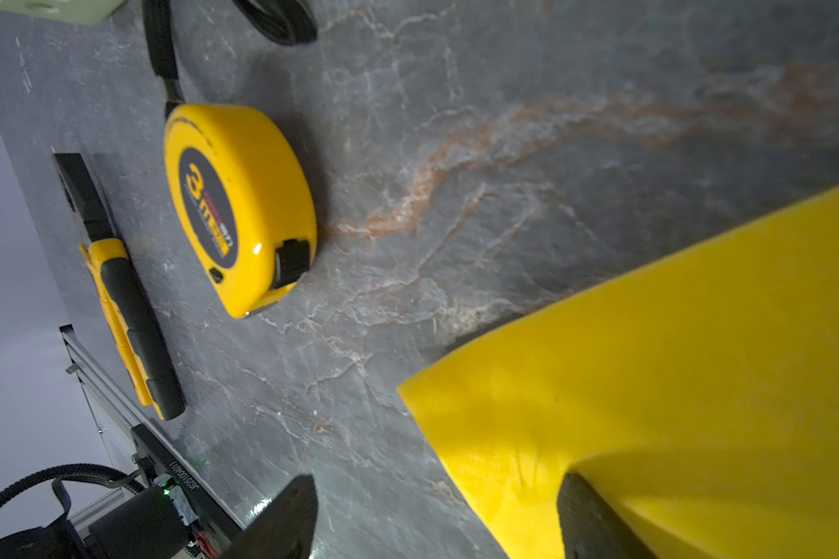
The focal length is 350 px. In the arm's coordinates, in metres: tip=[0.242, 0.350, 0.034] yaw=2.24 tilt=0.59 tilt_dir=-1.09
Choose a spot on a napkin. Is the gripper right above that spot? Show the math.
Napkin: at (739, 373)
Where the gripper would land: (462, 454)
Gap right in the picture ≈ 0.056 m
Gap up in the picture ≈ 0.045 m
Picture right, in the arm's axes = (cos(yaw), sin(yaw)) = (cos(2.24), sin(2.24)) = (-0.620, 0.784)
Picture up, in the arm's axes = (-sin(yaw), cos(yaw)) = (-0.784, -0.620)
Move = gap right · picture right + gap up · picture up = 0.056 · (-0.620, 0.784) + 0.045 · (-0.784, -0.620) = (-0.070, 0.016) m
Goal = tip + move = (0.242, 0.350) + (-0.070, 0.016) = (0.172, 0.366) m
Distance to move = √((-0.070)² + 0.016²) = 0.072 m
Lined up (within 0.02 m)? 0.072 ≥ 0.02, so no
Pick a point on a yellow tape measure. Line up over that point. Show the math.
Yellow tape measure: at (237, 208)
Where the gripper would land: (462, 454)
Gap right in the picture ≈ -0.062 m
Gap up in the picture ≈ 0.068 m
Picture right, in the arm's axes = (cos(yaw), sin(yaw)) = (cos(2.24), sin(2.24)) = (-0.620, 0.784)
Picture up, in the arm's axes = (-sin(yaw), cos(yaw)) = (-0.784, -0.620)
Move = gap right · picture right + gap up · picture up = -0.062 · (-0.620, 0.784) + 0.068 · (-0.784, -0.620) = (-0.015, -0.091) m
Goal = tip + move = (0.242, 0.350) + (-0.015, -0.091) = (0.227, 0.259) m
Distance to move = √((-0.015)² + (-0.091)²) = 0.092 m
Lined up before moving (within 0.02 m)? 0.092 ≥ 0.02, so no
